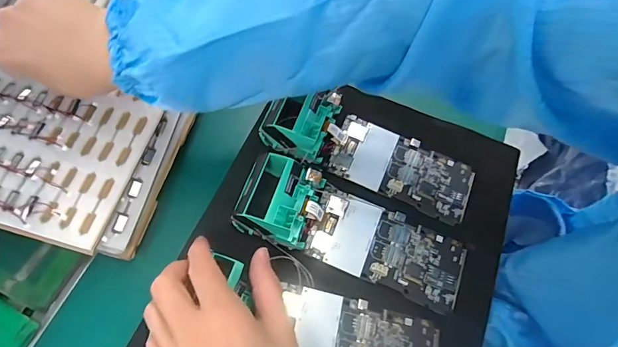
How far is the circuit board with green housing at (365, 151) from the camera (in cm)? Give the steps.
Endpoints: (267, 107), (469, 192)
Real size ≈ 20.1 cm
Apparent size = √((469 - 267)² + (192 - 107)²) = 219 px
Focal length ≈ 410 px
Distance from the camera = focal length · real size / apparent size = 410 · 20.1 / 219 = 37.6 cm
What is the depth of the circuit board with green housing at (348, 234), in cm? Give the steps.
Endpoints: (243, 186), (461, 277)
Real size ≈ 19.4 cm
Apparent size = √((461 - 243)² + (277 - 186)²) = 236 px
Distance from the camera = focal length · real size / apparent size = 410 · 19.4 / 236 = 33.7 cm
